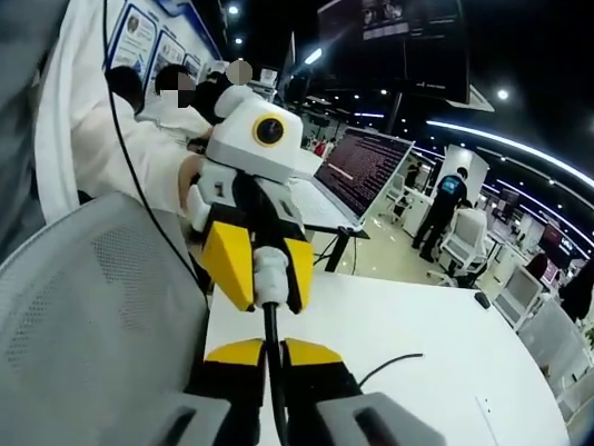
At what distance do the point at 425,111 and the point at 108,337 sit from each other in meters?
5.521

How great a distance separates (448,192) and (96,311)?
3540mm

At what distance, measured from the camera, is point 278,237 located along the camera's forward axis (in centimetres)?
15.0

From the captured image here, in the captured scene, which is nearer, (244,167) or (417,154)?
(244,167)

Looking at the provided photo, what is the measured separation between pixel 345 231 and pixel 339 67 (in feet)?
1.778

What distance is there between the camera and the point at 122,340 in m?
0.161

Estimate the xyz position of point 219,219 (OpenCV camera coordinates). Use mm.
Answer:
(-43, -2, 126)

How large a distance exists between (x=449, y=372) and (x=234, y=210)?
574mm

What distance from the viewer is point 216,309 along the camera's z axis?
1.239 ft

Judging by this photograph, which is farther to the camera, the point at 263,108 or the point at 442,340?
the point at 442,340

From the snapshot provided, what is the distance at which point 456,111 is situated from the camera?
10.630ft

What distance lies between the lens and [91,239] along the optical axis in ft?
0.506

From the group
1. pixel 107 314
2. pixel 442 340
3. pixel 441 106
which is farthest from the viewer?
pixel 441 106

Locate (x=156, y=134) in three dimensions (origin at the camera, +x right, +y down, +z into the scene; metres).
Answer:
(-0.162, -0.108, 0.225)

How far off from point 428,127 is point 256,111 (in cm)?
583.0

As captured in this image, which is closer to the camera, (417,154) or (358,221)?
(358,221)

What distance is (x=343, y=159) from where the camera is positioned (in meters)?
0.692

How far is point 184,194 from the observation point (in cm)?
22.0

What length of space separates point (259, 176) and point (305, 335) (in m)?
0.316

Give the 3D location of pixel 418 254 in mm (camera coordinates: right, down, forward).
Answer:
(1830, 438, 3152)

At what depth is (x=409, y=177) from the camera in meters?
4.704

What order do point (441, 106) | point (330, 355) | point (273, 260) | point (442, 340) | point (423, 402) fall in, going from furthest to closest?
point (441, 106), point (442, 340), point (423, 402), point (273, 260), point (330, 355)

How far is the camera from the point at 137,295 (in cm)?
20.4
